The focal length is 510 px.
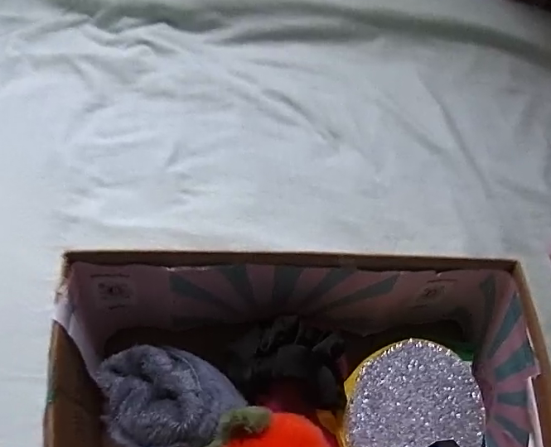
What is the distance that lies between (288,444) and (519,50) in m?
0.651

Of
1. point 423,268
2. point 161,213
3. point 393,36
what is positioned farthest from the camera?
point 393,36

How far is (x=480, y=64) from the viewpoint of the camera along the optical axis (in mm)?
633

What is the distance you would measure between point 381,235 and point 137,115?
0.264m

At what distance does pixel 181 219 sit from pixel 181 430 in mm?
213

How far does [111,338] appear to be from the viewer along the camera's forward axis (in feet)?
1.148

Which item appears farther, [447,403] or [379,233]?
[379,233]

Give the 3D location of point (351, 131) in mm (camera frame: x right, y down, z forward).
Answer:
(80, -97, 528)

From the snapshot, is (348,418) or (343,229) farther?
(343,229)

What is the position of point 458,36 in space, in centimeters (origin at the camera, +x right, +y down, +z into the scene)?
(25.4, -26.0, 63.8)

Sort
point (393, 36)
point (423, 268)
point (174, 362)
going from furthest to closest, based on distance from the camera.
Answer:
point (393, 36) → point (423, 268) → point (174, 362)

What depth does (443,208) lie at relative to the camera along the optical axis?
1.603 ft

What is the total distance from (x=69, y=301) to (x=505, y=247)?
15.84 inches

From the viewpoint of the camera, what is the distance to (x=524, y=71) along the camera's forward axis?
0.650 m

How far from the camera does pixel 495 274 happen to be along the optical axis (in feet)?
1.156

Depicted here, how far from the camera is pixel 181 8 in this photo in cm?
57.5

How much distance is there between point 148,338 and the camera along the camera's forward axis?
0.357m

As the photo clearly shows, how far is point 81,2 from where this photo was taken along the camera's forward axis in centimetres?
57.2

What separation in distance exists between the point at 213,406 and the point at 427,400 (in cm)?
14.4

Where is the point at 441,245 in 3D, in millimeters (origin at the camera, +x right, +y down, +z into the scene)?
(156, 17, 463)

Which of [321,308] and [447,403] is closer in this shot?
[447,403]

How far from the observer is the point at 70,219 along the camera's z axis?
41.7 cm

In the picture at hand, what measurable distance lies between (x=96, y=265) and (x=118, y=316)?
0.194 ft
